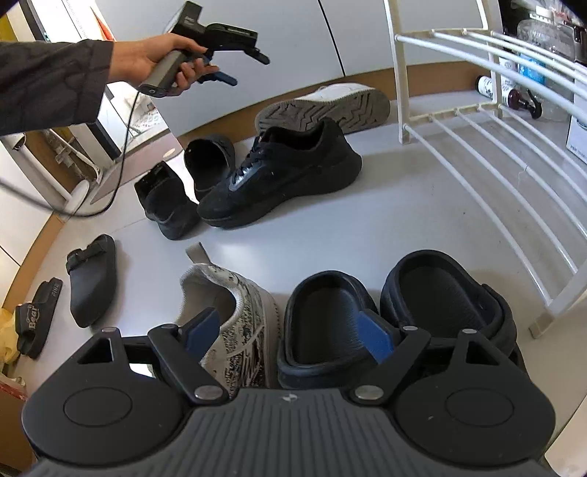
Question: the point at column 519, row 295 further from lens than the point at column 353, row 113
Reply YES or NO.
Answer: NO

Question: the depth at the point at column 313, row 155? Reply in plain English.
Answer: It's roughly 38.2 cm from the lens.

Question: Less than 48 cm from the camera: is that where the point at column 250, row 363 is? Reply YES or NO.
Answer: YES

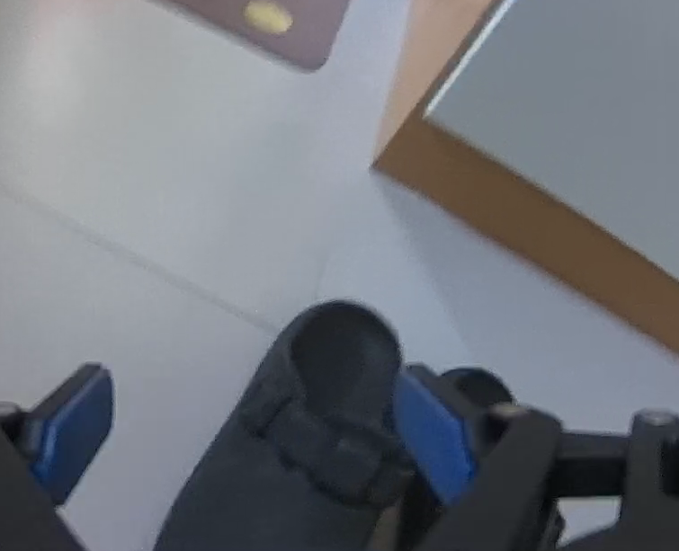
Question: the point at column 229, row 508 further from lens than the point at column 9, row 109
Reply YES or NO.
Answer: NO

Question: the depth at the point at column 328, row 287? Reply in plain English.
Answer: It's roughly 53.5 cm from the lens.

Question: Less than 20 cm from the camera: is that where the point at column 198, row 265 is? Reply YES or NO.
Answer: NO

